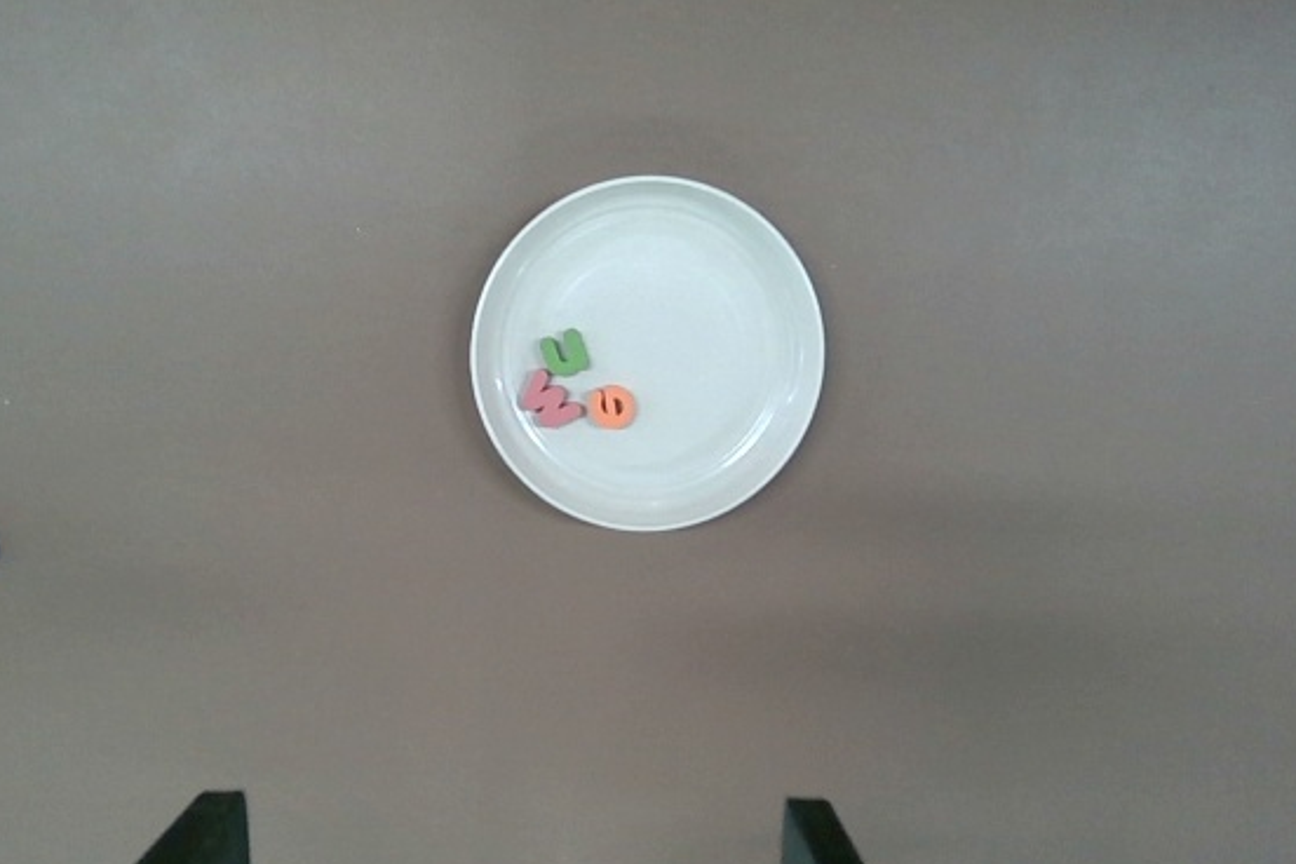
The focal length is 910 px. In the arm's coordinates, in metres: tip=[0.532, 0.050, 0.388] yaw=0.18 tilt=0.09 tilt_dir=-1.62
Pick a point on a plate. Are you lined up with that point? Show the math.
Plate: at (689, 301)
Going straight down, the gripper lands at: (572, 453)
Error right in the picture ≈ 0.068 m
Error up in the picture ≈ 0.088 m
Picture right, in the arm's axes = (cos(yaw), sin(yaw)) = (cos(0.18), sin(0.18)) = (0.984, 0.179)
Picture up, in the arm's axes = (-sin(yaw), cos(yaw)) = (-0.179, 0.984)
Move = error right × picture right + error up × picture up = 0.068 × (0.984, 0.179) + 0.088 × (-0.179, 0.984) = (0.051, 0.099) m
Goal = tip + move = (0.532, 0.050) + (0.051, 0.099) = (0.583, 0.149) m
Length of the move = √(0.051² + 0.099²) = 0.111 m
Lined up (within 0.02 m)? 0.111 ≥ 0.02, so no
